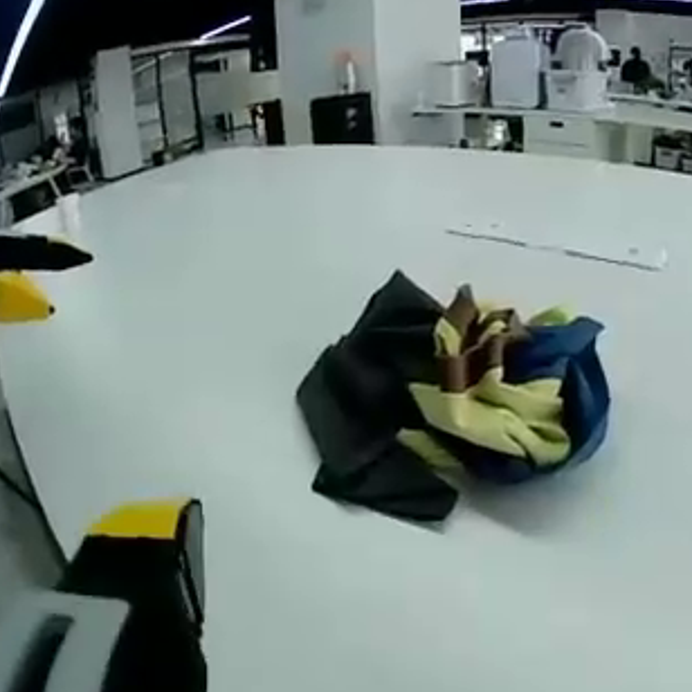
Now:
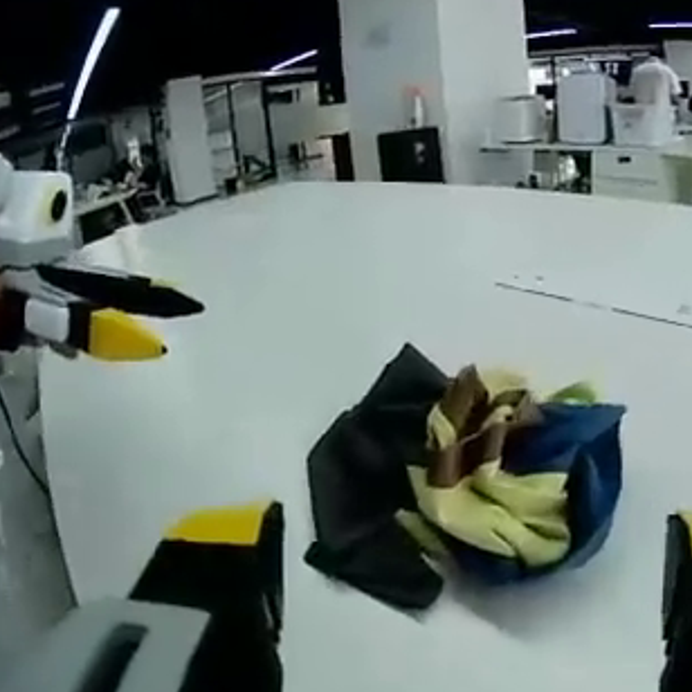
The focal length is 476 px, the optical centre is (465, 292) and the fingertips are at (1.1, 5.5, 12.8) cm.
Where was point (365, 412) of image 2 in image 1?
[359, 337]
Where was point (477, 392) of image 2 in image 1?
[472, 309]
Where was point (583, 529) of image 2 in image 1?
[580, 431]
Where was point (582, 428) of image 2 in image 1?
[565, 343]
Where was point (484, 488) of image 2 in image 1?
[490, 394]
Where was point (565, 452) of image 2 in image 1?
[554, 363]
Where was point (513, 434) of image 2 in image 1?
[509, 346]
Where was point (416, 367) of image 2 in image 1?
[406, 292]
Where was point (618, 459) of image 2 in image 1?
[601, 372]
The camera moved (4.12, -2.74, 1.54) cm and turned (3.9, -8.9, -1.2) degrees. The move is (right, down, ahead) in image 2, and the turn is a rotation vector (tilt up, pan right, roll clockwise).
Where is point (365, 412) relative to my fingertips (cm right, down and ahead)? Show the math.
In image 1: (359, 337)
Lens distortion: small
Without the rotation = (359, 337) rotated by (-3.9, 8.9, 1.2) degrees = (433, 367)
Shift in x = 433 - 365 = 68 px
Pixels from centre = 433 - 465 = -32 px
Depth = (focal length × move right - pixels from centre × move ahead) / shift = (476 × 4.12 - (-32) × 1.54) / 68 = (1961.12 - (-49.28)) / 68 = 2010.4 / 68 = 29.6 cm
Right of the camera ≈ -6.5 cm
Down from the camera ≈ 7.8 cm
Offset = (right, down, depth) - fingertips = (-6.5, 7.8, 29.6) - (1.1, 5.5, 12.8) = (-7.6, 2.3, 16.8) cm
Is that point where the fingertips would close? no
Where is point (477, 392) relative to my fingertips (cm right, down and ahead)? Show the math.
In image 1: (472, 309)
Lens distortion: small
Without the rotation = (472, 309) rotated by (-3.9, 8.9, 1.2) degrees = (546, 343)
Shift in x = 546 - 477 = 69 px
Pixels from centre = 546 - 465 = 81 px
Depth = (focal length × move right - pixels from centre × move ahead) / shift = (476 × 4.12 - 81 × 1.54) / 69 = (1961.12 - 124.74) / 69 = 1836.38 / 69 = 26.6 cm
Right of the camera = (x - centre x) × depth / focal length = (477 - 465) × 26.6 / 476 = 0.7 cm
Down from the camera = (y - centre y) × depth / focal length = (392 - 292) × 26.6 / 476 = 5.6 cm
Offset = (right, down, depth) - fingertips = (0.7, 5.6, 26.6) - (1.1, 5.5, 12.8) = (-0.4, 0.1, 13.8) cm
Is that point where the fingertips would close? no
